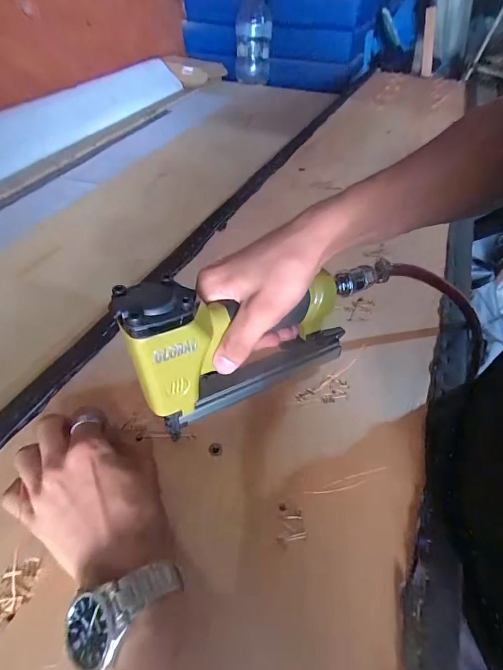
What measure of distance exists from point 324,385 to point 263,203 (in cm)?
37.8

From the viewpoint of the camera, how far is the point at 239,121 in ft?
4.370

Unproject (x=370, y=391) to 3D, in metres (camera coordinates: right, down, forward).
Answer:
(0.122, 0.058, 0.361)

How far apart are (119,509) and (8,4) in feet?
4.281

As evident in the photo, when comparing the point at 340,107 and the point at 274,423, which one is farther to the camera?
the point at 340,107

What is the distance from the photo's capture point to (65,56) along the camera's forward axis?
1.139 meters

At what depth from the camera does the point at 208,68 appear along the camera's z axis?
5.168 feet

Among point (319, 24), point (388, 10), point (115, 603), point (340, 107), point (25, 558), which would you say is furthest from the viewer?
point (388, 10)

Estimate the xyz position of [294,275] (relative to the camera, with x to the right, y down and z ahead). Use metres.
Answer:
(0.029, -0.040, 0.236)

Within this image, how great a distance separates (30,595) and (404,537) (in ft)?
0.882

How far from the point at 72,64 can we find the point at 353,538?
1.571 m

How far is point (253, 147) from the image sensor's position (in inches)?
47.65

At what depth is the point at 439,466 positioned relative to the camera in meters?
0.304

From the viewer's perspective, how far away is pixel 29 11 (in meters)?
0.952

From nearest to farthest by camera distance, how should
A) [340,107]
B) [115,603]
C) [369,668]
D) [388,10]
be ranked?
[115,603] → [369,668] → [340,107] → [388,10]

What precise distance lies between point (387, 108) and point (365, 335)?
36.56 inches

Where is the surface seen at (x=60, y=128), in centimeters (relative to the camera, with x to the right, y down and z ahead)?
(-57.2, -61.6, 105.0)

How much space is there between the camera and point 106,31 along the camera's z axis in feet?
3.939

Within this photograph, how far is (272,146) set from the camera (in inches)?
48.37

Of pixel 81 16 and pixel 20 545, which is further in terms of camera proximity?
pixel 81 16

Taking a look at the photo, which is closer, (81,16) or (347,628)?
(347,628)

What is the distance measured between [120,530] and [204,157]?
1.051 m

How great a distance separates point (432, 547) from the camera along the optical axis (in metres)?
0.264
